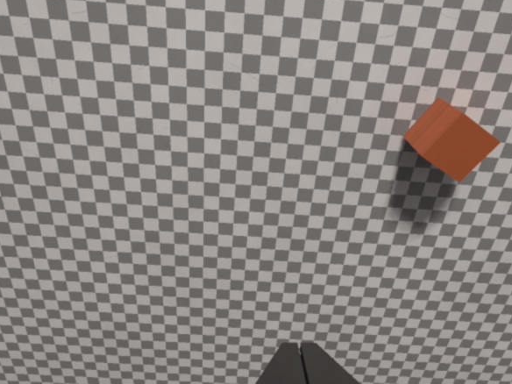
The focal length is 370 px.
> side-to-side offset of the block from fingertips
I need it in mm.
79 millimeters right
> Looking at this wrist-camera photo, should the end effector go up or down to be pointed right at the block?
up
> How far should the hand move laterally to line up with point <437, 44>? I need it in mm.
76 millimeters right
